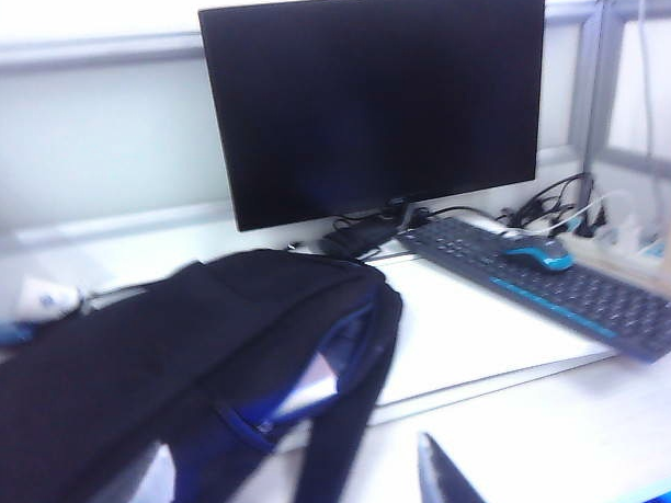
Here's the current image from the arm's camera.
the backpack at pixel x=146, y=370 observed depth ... 47.5 cm
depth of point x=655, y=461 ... 50.0 cm
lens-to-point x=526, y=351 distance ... 59.4 cm
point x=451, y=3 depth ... 72.7 cm
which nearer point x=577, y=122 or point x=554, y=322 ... point x=554, y=322
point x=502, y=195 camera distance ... 100.0 cm
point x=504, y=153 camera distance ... 85.2 cm
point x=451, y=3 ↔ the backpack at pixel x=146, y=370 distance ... 64.0 cm
